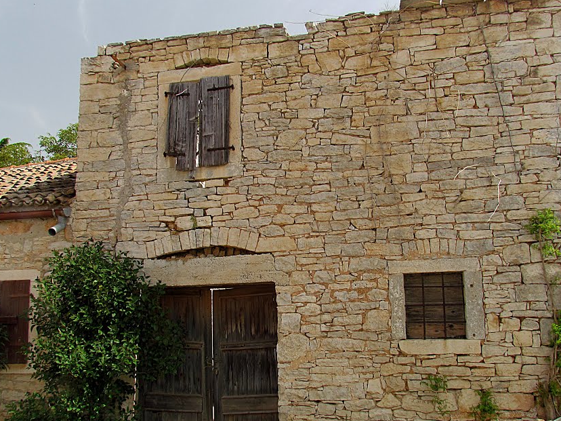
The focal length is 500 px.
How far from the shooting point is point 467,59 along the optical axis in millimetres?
6468

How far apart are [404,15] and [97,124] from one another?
4623 millimetres

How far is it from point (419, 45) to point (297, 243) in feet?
10.1

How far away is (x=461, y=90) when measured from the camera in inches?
253

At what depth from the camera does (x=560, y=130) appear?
6089 mm

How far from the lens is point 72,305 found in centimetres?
637

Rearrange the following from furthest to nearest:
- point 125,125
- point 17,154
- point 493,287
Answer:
point 17,154 → point 125,125 → point 493,287

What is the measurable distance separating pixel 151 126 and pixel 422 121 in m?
3.78

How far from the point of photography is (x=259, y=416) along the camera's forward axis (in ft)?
21.9

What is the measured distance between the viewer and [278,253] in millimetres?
6501

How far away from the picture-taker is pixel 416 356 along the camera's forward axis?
233 inches

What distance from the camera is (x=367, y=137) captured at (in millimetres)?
6554

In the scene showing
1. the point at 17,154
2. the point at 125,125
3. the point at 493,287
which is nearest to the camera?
the point at 493,287

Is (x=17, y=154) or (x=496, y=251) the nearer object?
(x=496, y=251)

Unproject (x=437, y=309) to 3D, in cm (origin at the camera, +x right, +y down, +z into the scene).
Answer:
(194, 122, 605)

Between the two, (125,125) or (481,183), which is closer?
(481,183)

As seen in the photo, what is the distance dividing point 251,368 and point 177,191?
264 centimetres

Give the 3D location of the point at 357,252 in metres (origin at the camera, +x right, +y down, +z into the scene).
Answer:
(0.98, 0.54, 6.29)

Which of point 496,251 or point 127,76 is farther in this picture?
point 127,76

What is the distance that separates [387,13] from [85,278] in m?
5.26

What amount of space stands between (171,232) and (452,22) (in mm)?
4685

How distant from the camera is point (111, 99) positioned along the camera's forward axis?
24.6ft

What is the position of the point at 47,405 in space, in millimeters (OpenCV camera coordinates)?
(-3006, 2523, 6436)
